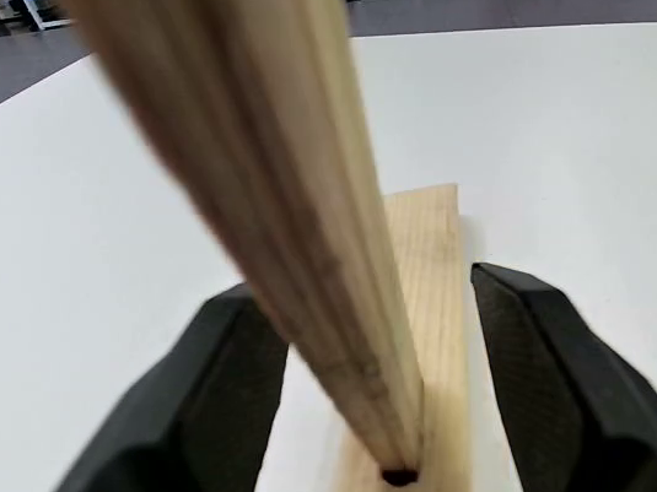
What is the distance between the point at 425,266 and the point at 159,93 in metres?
0.132

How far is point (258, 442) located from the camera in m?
0.072

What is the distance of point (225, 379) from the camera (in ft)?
0.204

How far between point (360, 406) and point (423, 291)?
0.081m

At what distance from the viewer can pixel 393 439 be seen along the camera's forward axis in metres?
0.084

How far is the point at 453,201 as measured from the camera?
0.611 feet

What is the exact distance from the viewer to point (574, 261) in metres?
0.180

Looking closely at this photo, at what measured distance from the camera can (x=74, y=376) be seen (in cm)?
18.3

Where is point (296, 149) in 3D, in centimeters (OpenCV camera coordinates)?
(-0.4, -1.2, 4.7)

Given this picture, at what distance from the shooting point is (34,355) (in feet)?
0.646

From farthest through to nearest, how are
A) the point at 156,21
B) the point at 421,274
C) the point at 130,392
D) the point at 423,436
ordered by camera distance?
the point at 421,274
the point at 423,436
the point at 130,392
the point at 156,21

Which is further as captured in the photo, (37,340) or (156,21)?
(37,340)

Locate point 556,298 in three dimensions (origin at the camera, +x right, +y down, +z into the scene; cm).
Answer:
(4.2, 1.0, 6.5)

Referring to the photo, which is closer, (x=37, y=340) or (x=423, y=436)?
(x=423, y=436)

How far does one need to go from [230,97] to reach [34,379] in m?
0.211

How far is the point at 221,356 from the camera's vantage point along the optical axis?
0.204 feet

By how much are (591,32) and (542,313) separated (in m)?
0.436

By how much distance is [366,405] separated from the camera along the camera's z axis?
0.072 metres

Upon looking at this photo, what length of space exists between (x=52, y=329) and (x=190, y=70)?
22.3 cm

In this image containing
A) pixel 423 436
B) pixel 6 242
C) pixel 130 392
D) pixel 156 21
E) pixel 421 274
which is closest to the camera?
pixel 156 21

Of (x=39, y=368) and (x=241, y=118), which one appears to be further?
(x=39, y=368)

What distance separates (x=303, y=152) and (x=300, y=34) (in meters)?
0.012

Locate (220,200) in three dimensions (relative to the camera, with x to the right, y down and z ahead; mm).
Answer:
(-13, -6, 48)
